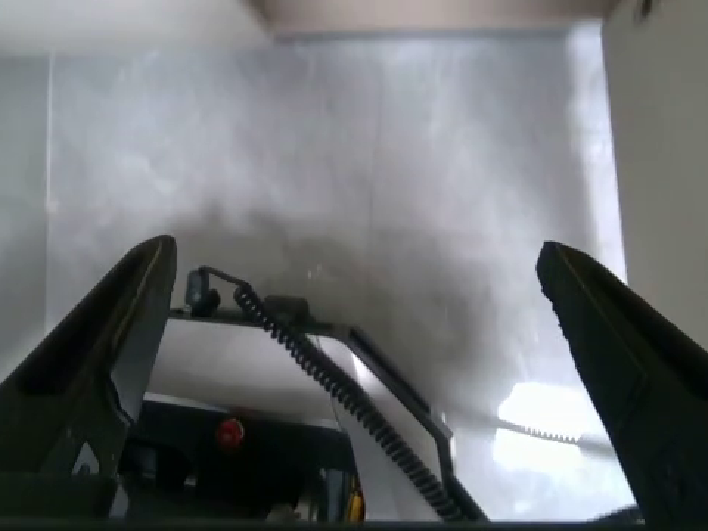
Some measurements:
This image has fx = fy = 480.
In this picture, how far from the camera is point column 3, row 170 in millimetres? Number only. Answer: 713
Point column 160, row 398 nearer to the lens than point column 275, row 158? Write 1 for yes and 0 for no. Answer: 1
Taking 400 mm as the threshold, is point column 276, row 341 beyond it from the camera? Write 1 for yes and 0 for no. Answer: 1
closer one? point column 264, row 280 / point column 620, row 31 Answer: point column 620, row 31
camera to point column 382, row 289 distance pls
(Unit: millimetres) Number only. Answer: 714
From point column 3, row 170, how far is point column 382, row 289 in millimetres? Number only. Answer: 615
